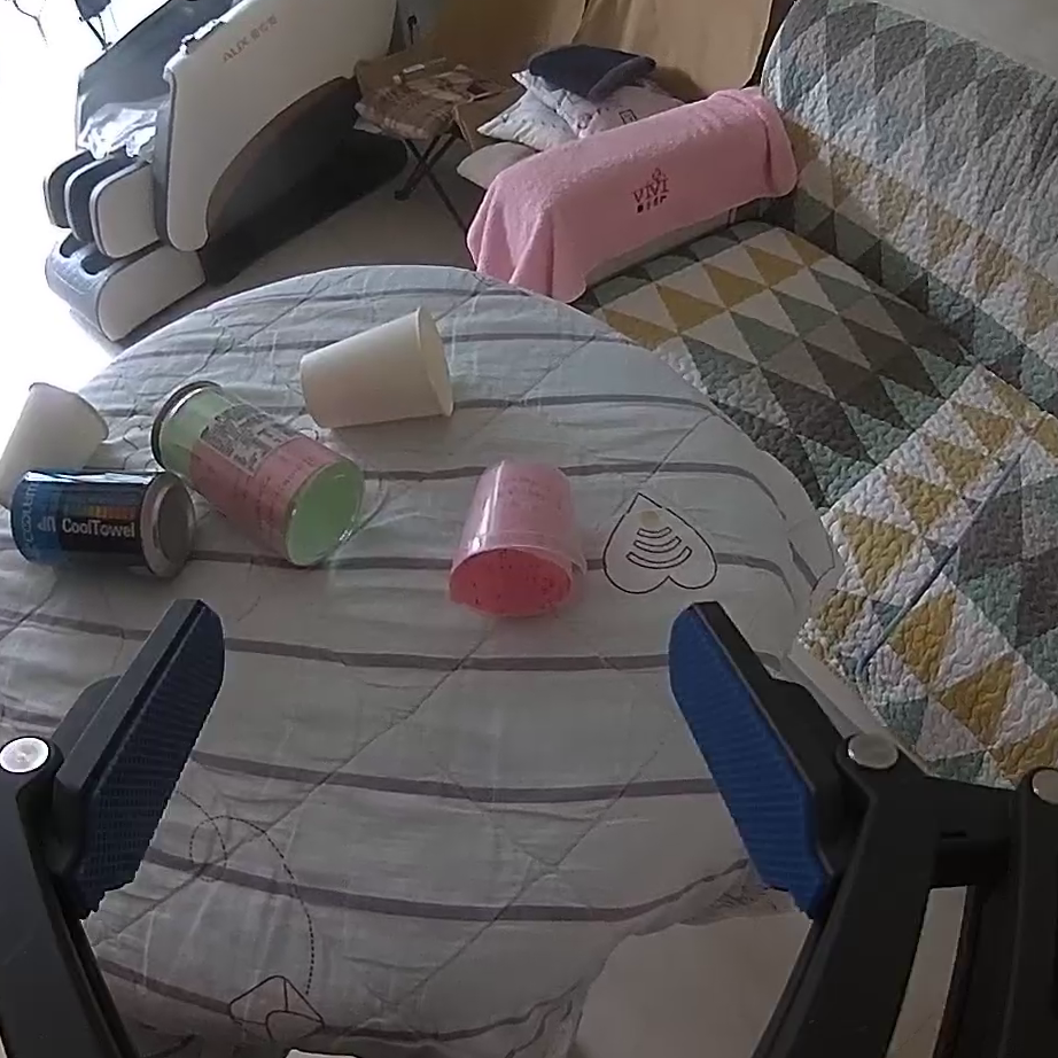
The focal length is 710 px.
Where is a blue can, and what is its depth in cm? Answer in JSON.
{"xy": [63, 515], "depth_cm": 38.9}
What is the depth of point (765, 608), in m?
0.358
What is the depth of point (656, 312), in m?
1.056
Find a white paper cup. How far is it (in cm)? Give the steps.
Location: (388, 371)
Opposite edges: (365, 331), (384, 422)
Apparent span = sqrt((384 - 365)^2 + (422 - 331)^2) = 93 px
True span: about 6.0 cm
Distance from the camera = focal length * true span / apparent span = 710 * 6.0 / 93 = 45.8 cm
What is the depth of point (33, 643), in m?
0.390
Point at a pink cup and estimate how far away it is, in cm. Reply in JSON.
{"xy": [522, 546], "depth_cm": 33.2}
